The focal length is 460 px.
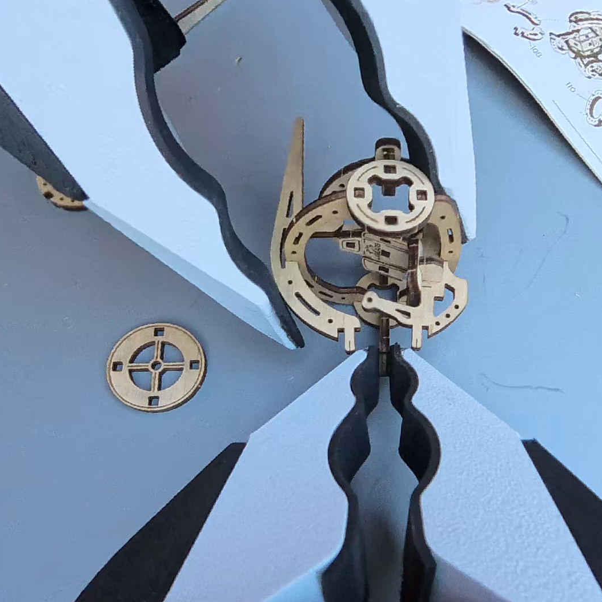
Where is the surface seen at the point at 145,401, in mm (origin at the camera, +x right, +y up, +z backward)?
(-47, -33, -153)

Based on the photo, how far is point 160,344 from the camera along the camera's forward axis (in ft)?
0.53

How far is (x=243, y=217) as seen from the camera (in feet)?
0.61

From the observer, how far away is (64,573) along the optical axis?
135mm

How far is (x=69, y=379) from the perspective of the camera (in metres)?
0.16

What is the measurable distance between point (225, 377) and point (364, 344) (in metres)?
0.05

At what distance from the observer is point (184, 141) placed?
0.20m

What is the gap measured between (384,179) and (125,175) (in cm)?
5.8

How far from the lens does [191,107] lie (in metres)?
0.21

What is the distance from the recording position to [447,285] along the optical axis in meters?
0.13

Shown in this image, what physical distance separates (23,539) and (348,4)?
0.526 feet

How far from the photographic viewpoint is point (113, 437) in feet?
0.50

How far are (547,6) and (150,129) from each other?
196 mm

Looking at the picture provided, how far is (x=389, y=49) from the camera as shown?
0.349 ft

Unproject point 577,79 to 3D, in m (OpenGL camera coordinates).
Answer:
(0.117, 0.092, -0.196)

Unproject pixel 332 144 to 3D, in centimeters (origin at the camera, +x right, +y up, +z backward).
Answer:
(1.5, 5.9, -19.9)
